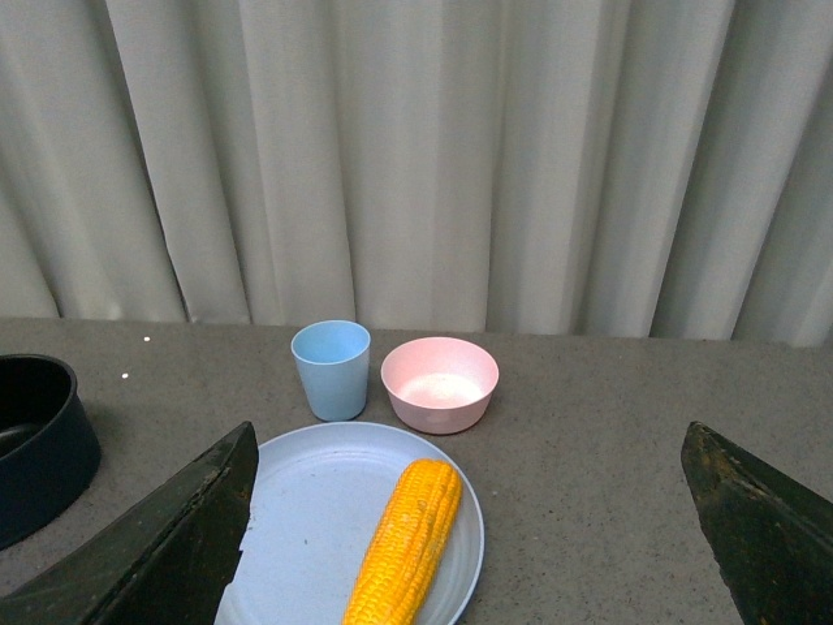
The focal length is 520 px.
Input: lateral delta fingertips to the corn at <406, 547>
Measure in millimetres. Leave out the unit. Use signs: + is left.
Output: +16
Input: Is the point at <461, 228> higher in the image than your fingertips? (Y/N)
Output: Y
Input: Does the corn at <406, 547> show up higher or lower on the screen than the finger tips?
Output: lower
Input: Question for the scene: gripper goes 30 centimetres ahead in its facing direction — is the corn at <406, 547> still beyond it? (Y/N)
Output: N
